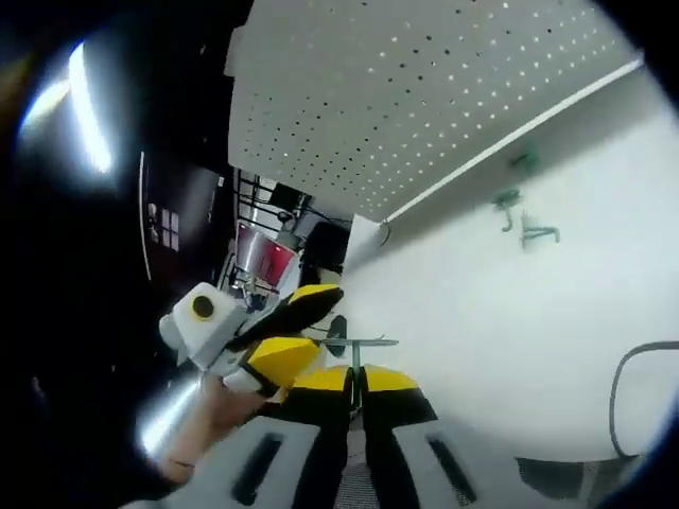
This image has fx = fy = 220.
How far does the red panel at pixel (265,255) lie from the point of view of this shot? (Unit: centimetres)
~78.3 cm

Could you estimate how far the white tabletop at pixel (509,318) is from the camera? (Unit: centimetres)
~18.0 cm

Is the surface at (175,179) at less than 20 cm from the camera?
nope

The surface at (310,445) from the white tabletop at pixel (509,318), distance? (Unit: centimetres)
~21.6 cm

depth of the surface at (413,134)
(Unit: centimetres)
~27.0 cm

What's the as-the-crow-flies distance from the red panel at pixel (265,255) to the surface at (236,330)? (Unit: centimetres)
~62.7 cm

